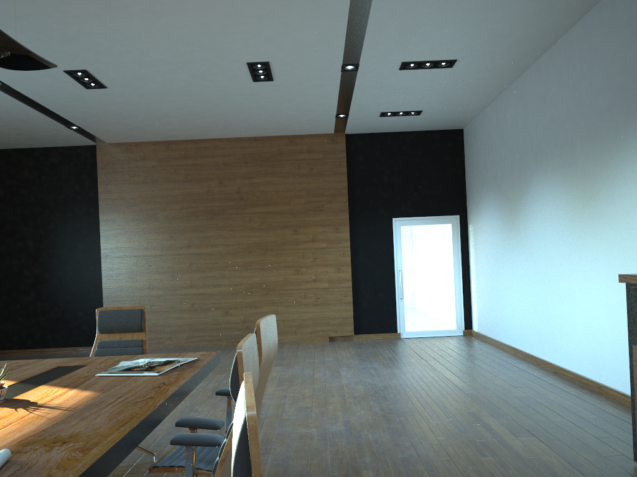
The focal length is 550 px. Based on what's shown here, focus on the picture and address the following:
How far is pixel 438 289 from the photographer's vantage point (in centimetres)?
991

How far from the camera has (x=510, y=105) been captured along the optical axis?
296 inches

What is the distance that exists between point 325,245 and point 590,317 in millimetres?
5045

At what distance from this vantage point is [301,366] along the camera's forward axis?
753 cm

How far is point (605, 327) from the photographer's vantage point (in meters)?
5.27

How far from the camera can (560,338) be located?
6284mm

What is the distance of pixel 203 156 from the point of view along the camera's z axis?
385 inches

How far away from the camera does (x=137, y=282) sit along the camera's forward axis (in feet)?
32.1

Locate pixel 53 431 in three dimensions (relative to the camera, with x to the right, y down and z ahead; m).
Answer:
(-1.00, 0.63, 2.07)

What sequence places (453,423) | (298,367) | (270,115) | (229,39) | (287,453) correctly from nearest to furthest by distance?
(287,453) < (453,423) < (229,39) < (298,367) < (270,115)

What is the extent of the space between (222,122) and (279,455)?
611 centimetres

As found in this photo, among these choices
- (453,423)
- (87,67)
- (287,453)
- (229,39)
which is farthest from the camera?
(87,67)

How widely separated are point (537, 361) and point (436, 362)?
4.17 ft

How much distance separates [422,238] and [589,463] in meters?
6.54

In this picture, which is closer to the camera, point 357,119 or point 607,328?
point 607,328

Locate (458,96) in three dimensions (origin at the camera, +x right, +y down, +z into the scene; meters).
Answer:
(2.01, -2.41, 7.92)

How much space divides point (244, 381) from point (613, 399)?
495 centimetres

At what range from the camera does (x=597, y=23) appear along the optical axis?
17.0 feet

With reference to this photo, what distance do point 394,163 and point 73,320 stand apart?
6.41 metres

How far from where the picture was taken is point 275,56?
6098mm

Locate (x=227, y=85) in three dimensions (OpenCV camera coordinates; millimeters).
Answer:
(-1157, -2270, 6996)

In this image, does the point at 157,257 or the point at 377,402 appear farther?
the point at 157,257
